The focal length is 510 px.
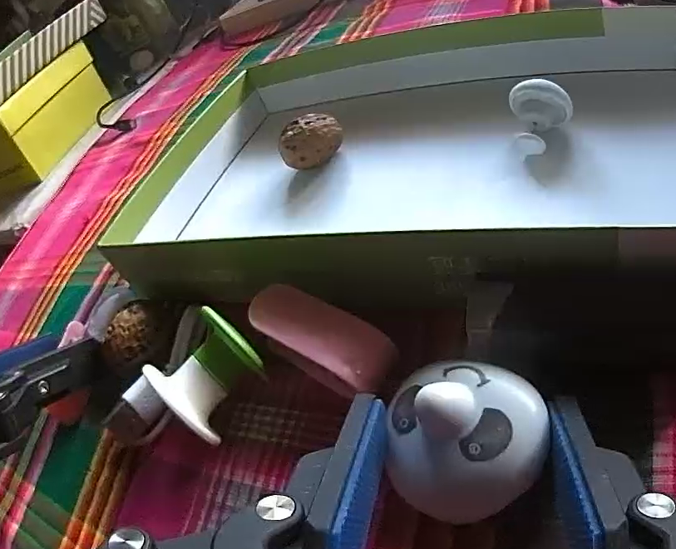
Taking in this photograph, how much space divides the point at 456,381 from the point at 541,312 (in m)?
0.03

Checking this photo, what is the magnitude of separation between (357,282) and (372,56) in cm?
15.4

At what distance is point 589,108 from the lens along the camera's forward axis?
0.632 feet

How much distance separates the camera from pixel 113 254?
20.6 centimetres

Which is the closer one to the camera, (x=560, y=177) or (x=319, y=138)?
(x=560, y=177)

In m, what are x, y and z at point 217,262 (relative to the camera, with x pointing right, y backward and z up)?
(-0.043, -0.180, 0.004)

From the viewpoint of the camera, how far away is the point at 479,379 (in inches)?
4.51

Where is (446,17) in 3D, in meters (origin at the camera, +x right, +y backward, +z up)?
(0.068, -0.325, 0.182)

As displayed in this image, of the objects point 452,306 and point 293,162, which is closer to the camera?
point 452,306

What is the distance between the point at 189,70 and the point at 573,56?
1.334 feet

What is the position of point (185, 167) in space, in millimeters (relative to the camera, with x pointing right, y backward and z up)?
(-80, -253, 54)

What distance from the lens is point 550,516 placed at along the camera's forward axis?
0.340 ft

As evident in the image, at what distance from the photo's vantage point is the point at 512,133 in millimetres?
202

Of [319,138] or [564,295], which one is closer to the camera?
[564,295]

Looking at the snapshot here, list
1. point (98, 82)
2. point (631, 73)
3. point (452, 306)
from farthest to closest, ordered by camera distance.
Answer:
point (98, 82) → point (631, 73) → point (452, 306)

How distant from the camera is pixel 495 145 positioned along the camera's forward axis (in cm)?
20.1

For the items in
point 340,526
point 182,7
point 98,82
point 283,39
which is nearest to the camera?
point 340,526

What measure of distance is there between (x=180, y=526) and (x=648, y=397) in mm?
145

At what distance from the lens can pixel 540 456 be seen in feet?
0.34

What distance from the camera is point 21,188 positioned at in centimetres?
50.7

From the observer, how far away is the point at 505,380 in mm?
114

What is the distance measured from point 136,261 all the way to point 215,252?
0.162 feet
